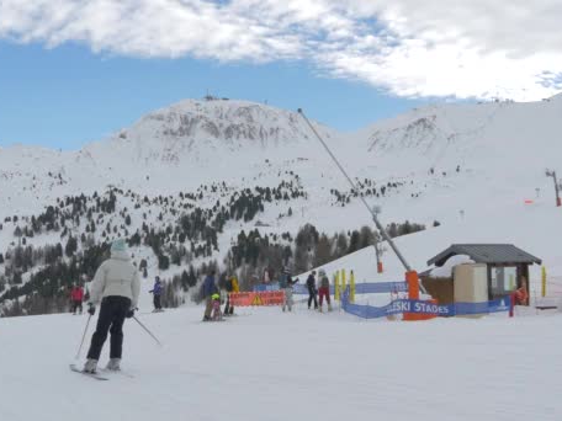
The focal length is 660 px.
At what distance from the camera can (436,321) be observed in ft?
57.5

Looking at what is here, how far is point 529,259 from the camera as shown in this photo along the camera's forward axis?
2772 centimetres

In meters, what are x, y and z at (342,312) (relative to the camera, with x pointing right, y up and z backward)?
(2.53, -4.23, -27.44)

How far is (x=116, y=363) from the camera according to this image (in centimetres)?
893

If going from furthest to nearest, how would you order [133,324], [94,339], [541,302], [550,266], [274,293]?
[550,266], [274,293], [541,302], [133,324], [94,339]

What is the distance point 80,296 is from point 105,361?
20.0 metres

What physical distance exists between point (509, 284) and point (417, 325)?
12.1 m

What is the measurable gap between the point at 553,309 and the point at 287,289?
10394 mm

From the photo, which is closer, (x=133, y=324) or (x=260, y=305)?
(x=133, y=324)

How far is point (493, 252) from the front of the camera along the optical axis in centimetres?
2682

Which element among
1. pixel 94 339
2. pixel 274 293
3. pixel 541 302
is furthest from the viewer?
pixel 274 293

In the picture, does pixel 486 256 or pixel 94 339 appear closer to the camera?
pixel 94 339

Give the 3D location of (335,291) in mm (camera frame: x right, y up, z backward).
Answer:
(2729, -4029, -32892)

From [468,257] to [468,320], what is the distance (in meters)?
8.48

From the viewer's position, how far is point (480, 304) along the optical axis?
69.6ft

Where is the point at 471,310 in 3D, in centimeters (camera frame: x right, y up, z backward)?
(598, -316, -2089)

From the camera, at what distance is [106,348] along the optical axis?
1190cm

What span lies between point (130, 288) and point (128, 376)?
117 centimetres

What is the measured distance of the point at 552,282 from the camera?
3434cm

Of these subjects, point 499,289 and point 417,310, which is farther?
point 499,289

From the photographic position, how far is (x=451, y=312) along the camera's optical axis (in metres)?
20.9

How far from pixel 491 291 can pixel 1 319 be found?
19.6 metres

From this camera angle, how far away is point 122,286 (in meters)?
8.89
